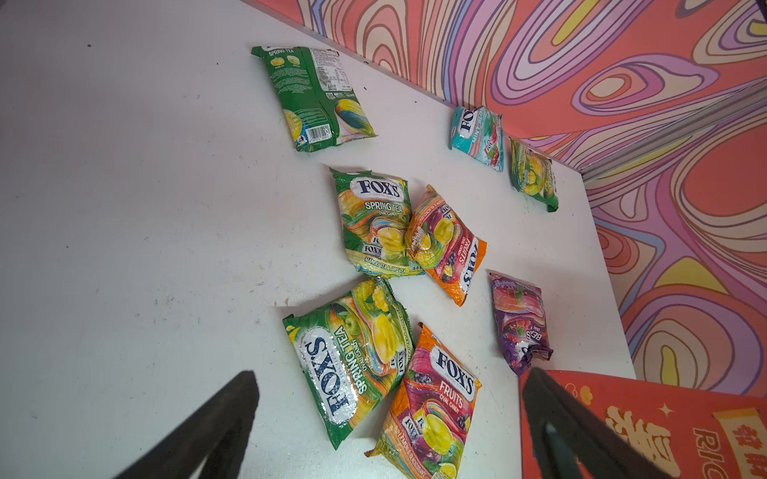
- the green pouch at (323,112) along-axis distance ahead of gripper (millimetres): 356
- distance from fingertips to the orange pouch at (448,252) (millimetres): 321
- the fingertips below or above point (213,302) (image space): below
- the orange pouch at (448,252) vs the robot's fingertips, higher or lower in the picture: higher
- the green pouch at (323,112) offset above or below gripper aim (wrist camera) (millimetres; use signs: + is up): 63
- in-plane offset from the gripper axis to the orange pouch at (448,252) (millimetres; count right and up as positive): 98, -112
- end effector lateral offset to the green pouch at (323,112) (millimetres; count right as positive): -84
